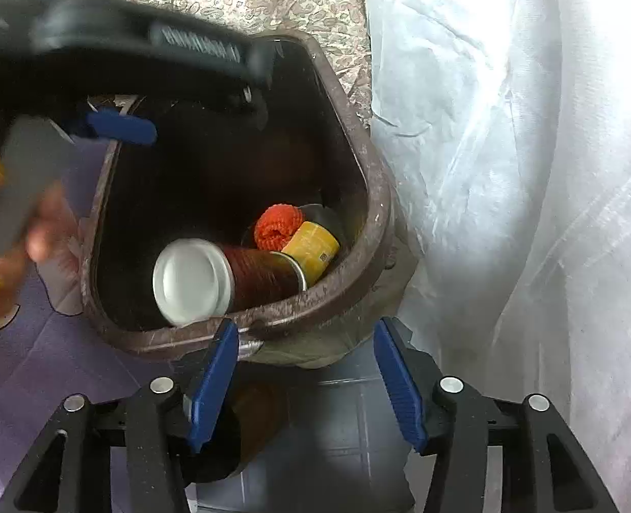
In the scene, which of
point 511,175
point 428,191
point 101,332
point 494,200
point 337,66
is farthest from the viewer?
point 337,66

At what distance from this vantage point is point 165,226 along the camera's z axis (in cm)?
28.8

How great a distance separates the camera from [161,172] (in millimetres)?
298

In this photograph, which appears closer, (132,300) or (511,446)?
(511,446)

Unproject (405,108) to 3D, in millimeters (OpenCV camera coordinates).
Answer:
(98, -157, 301)

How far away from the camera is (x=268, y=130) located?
353 millimetres

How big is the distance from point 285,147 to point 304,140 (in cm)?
2.7

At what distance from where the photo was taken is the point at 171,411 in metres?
0.069

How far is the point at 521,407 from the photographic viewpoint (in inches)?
2.68

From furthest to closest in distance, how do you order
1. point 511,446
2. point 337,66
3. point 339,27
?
point 337,66 → point 339,27 → point 511,446

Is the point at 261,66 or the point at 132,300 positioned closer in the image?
the point at 261,66

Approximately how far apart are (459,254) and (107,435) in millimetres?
280

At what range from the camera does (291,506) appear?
19.39 inches

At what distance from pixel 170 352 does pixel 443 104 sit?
272mm

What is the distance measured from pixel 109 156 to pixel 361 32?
21.50 inches

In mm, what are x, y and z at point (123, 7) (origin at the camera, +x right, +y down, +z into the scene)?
(-60, -77, 60)

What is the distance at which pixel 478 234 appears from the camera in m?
0.229

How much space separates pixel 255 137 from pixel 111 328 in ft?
0.941

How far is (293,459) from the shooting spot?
1.727 ft

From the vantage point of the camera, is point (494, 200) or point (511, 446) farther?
point (494, 200)

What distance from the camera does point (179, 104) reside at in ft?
0.979

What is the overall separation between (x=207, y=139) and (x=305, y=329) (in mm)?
295

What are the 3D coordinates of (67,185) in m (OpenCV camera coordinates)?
(-0.236, -0.065, 0.224)
